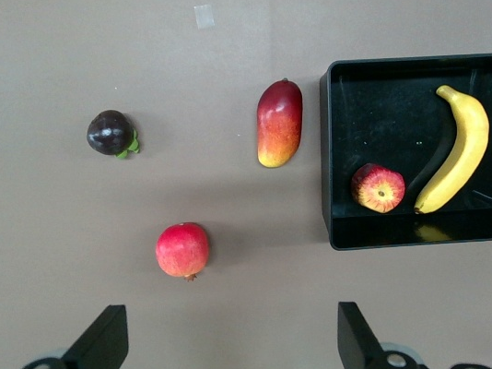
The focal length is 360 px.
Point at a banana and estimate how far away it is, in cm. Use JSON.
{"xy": [466, 154], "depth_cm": 50.5}
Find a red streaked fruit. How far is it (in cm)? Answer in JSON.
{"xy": [378, 186], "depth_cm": 49.1}
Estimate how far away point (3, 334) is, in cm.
59.5
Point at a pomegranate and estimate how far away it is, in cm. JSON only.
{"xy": [181, 245], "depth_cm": 50.3}
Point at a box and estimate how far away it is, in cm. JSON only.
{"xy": [384, 116], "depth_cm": 53.6}
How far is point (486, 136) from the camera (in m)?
0.500
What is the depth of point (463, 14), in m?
0.506
